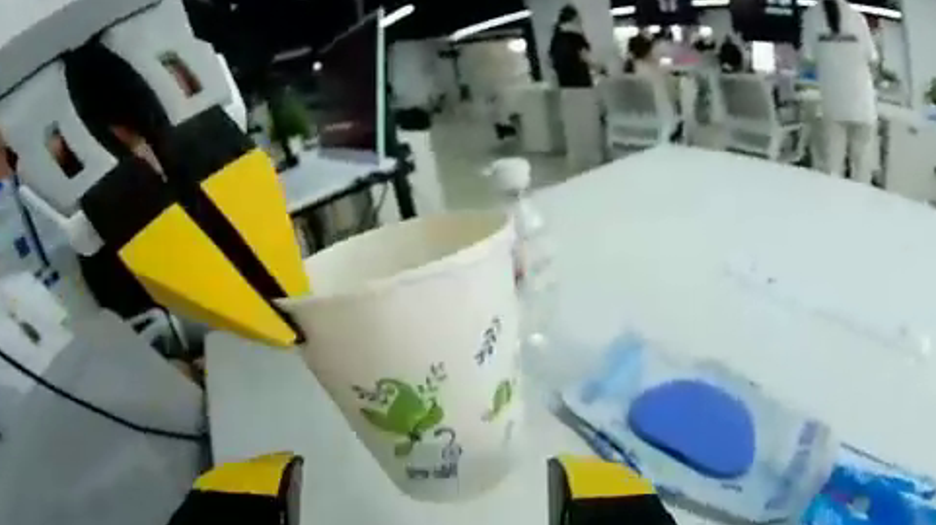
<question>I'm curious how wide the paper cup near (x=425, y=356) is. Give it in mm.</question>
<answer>57 millimeters</answer>
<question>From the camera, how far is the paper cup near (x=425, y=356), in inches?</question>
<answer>3.6 inches</answer>
